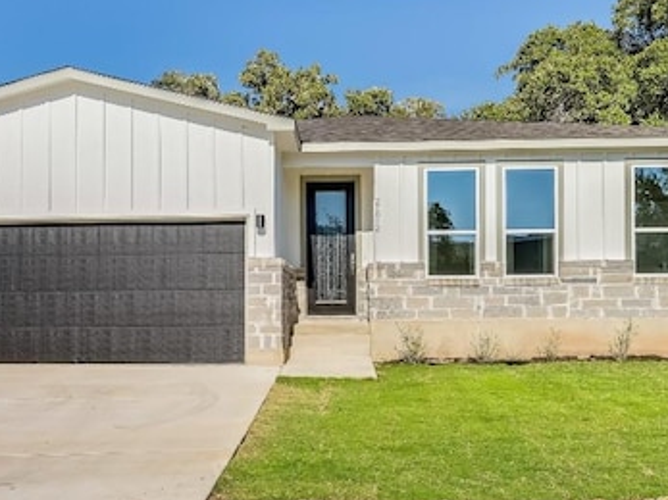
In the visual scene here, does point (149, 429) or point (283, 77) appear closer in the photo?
point (149, 429)

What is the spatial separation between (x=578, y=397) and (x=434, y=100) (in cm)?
2417

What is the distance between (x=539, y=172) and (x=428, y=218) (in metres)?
1.85

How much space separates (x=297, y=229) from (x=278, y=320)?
8.42 feet

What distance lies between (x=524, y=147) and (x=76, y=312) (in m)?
7.07

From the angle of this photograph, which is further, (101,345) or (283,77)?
(283,77)

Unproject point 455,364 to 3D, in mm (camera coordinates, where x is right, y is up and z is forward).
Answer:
(1789, -1689, 11354)

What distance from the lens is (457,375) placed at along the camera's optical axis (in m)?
10.2

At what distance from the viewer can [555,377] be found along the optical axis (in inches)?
391

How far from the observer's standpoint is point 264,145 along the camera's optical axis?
10.7 meters

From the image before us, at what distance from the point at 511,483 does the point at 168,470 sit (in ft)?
8.11

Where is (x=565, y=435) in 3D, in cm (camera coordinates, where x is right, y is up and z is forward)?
(201, -162, 674)

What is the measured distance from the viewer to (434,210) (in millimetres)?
11800

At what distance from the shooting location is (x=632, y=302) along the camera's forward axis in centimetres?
1175

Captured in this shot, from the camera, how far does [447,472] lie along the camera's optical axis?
562 cm

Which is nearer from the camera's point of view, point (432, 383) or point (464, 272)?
point (432, 383)

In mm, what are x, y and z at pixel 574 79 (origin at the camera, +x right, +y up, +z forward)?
(7437, 5281, 23536)

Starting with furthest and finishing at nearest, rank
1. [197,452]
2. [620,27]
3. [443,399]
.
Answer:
[620,27] > [443,399] > [197,452]

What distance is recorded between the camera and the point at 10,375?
32.8 feet

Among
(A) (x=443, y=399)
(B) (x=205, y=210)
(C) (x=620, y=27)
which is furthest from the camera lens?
(C) (x=620, y=27)

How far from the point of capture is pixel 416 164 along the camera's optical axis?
11777 mm

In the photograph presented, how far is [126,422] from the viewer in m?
7.30

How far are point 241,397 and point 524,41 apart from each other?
22740 millimetres
